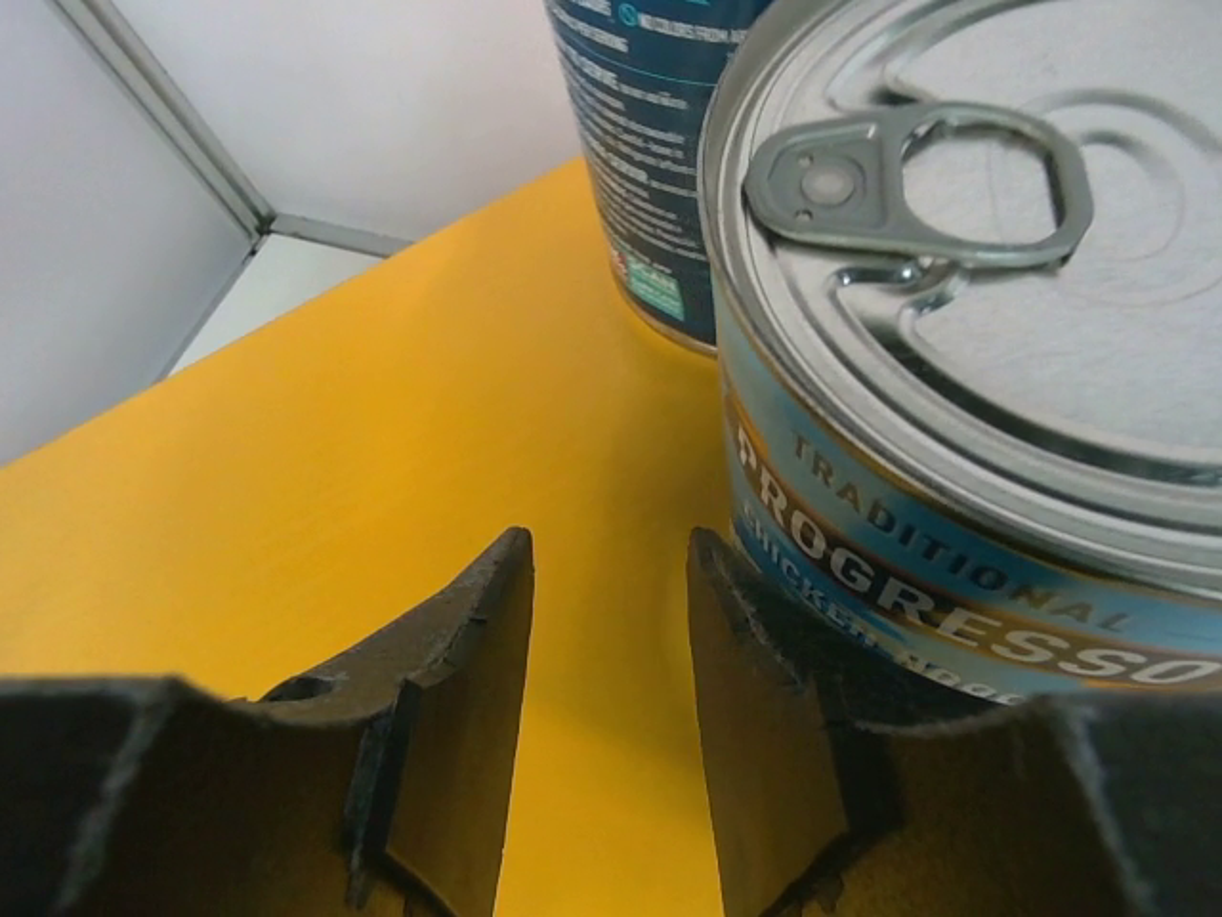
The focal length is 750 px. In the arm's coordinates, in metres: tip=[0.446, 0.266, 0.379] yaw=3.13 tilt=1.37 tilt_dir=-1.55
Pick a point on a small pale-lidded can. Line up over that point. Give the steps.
Small pale-lidded can: at (875, 319)
Spot straight below the gripper: (626, 580)
Error right in the picture ≈ 0.039 m
Error up in the picture ≈ -0.011 m (measured in the arm's xy plane; from this camera angle, the point appears above the landing spot)
Picture right, in the arm's axes = (cos(yaw), sin(yaw)) = (cos(3.13), sin(3.13)) = (-1.000, 0.012)
Picture up, in the arm's axes = (-sin(yaw), cos(yaw)) = (-0.012, -1.000)
Move = error right × picture right + error up × picture up = 0.039 × (-1.000, 0.012) + (-0.011) × (-0.012, -1.000) = (-0.039, 0.011) m
Target = tip + move = (0.446, 0.266) + (-0.039, 0.011) = (0.407, 0.277) m
Length of the move = √((-0.039)² + 0.011²) = 0.041 m
Already lined up (within 0.02 m)? 0.041 ≥ 0.02, so no
